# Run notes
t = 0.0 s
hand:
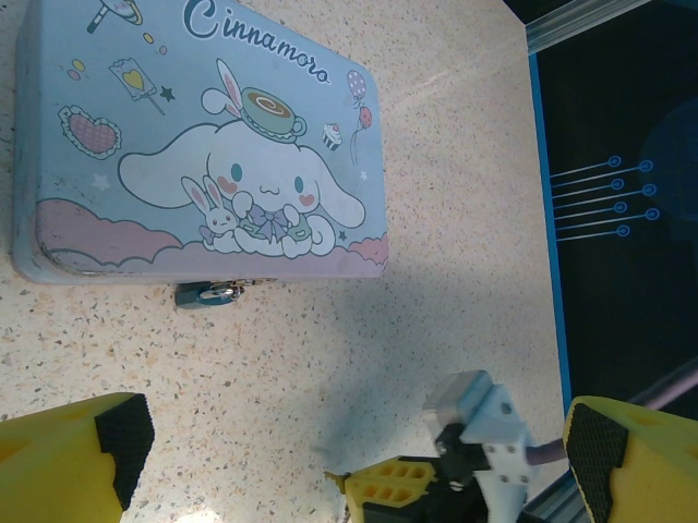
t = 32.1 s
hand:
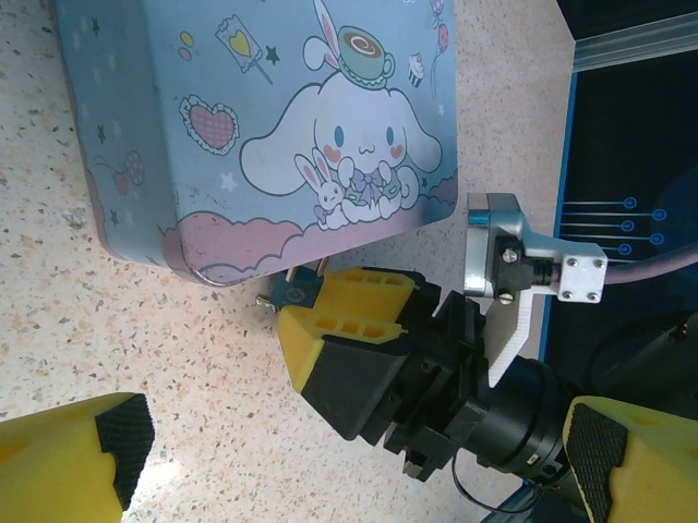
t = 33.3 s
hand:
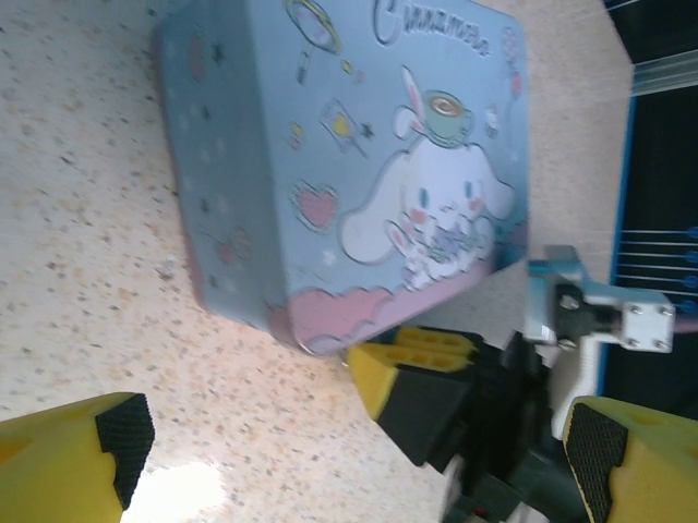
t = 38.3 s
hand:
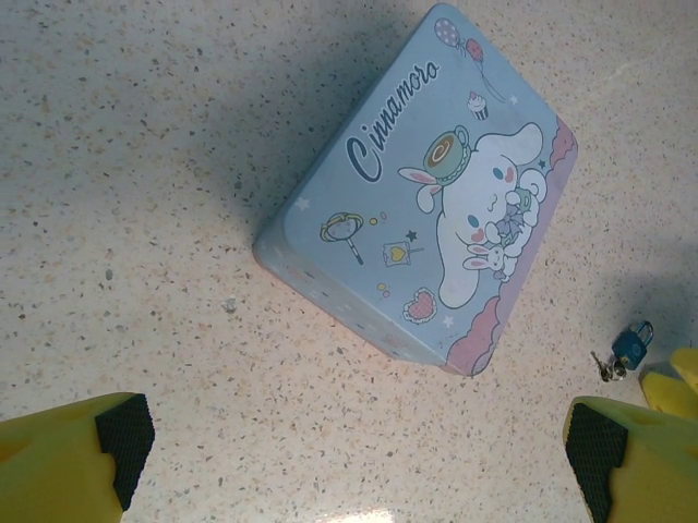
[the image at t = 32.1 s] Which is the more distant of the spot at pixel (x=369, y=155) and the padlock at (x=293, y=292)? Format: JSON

{"answer": "padlock at (x=293, y=292)"}

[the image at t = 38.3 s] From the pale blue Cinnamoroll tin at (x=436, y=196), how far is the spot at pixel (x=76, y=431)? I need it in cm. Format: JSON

{"answer_cm": 18.3}

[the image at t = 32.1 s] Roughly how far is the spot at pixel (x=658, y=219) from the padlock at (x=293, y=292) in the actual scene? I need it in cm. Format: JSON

{"answer_cm": 64.8}

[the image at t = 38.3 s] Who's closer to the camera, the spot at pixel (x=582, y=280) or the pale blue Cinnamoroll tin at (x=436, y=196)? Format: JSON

{"answer": "pale blue Cinnamoroll tin at (x=436, y=196)"}

